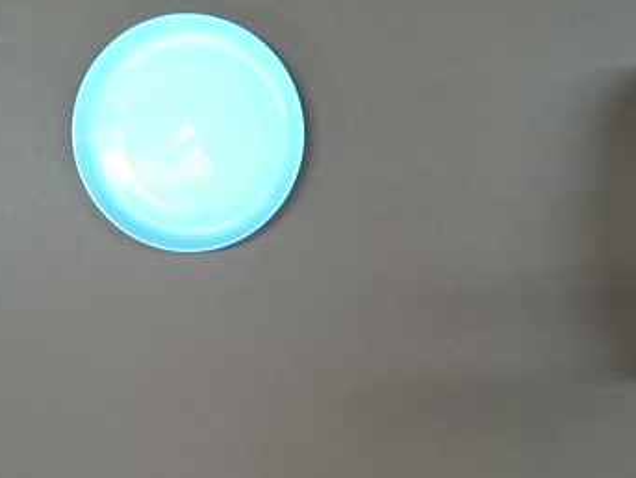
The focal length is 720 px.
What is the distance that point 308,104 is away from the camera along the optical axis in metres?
0.596

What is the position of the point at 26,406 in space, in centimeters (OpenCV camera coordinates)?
(-25.2, 14.5, 59.9)

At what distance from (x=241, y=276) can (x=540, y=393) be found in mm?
272

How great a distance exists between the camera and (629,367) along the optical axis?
60.9 centimetres

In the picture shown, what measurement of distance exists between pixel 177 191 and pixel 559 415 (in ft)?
1.226

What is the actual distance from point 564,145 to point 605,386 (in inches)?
8.08

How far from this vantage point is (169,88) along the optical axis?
1.932 ft

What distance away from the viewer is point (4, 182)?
593 mm

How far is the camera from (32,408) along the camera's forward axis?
0.599 m

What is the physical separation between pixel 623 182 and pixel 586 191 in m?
0.031

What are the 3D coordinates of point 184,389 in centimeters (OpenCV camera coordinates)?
(-11.4, 13.0, 60.1)

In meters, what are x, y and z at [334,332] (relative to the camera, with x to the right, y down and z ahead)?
(0.014, 0.080, 0.603)

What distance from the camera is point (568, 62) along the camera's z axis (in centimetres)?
59.9

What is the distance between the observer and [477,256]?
1.978 feet

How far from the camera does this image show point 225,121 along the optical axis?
591 millimetres

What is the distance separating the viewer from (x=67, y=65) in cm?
59.1

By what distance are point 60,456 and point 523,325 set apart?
414 millimetres

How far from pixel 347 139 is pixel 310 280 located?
0.119 meters
